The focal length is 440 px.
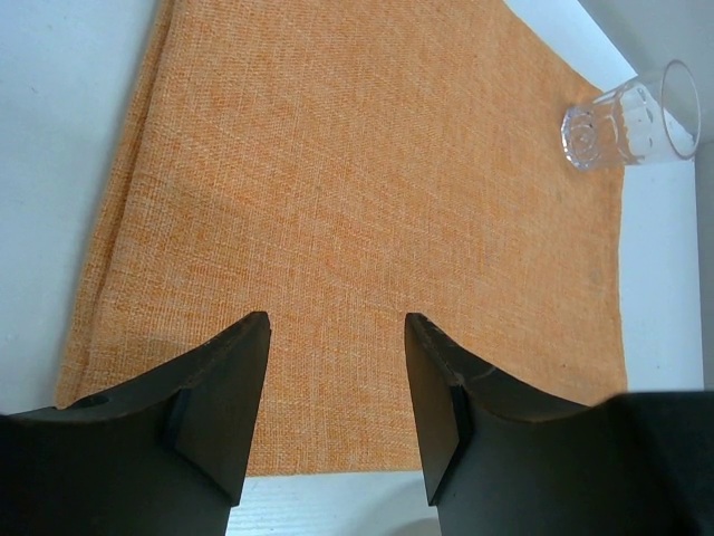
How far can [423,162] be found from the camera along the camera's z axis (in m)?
0.30

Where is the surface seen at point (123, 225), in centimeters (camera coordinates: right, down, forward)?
(-9.3, -1.9, 17.0)

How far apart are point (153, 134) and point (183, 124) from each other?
1.5cm

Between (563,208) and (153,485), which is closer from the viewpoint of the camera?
(153,485)

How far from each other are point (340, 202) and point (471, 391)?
18.4 centimetres

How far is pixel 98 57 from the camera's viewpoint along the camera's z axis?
0.19 m

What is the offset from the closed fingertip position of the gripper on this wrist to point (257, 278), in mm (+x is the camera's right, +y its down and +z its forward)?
(-44, -14, 61)

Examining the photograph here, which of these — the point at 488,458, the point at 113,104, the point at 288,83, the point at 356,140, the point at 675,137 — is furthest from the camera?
the point at 675,137

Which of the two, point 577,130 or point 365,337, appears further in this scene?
point 577,130

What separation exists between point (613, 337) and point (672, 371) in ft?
0.74

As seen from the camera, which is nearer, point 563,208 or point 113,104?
point 113,104

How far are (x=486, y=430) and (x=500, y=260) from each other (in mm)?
291

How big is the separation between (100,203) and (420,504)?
249mm

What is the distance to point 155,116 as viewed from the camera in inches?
7.15

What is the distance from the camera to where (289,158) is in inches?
9.08

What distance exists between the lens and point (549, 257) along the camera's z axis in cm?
38.1

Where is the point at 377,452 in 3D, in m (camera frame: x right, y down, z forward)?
(0.010, 0.097, 0.236)

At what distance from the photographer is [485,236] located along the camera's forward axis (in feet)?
1.07

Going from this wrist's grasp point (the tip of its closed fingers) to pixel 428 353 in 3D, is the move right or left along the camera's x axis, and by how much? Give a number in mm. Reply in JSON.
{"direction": "right", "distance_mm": 22}

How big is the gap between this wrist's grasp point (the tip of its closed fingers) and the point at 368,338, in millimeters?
104

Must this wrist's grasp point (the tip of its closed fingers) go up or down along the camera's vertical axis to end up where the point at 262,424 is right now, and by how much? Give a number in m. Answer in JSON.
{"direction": "down", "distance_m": 0.052}

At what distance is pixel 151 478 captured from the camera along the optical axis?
0.212 feet

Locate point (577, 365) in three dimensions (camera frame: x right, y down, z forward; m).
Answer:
(0.194, 0.082, 0.387)

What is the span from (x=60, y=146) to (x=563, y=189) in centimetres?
39.0

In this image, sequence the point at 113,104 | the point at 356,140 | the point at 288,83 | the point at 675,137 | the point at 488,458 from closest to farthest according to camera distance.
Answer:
1. the point at 488,458
2. the point at 113,104
3. the point at 288,83
4. the point at 356,140
5. the point at 675,137

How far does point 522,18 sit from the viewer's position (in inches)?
15.84

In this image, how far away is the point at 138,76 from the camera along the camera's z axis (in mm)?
196
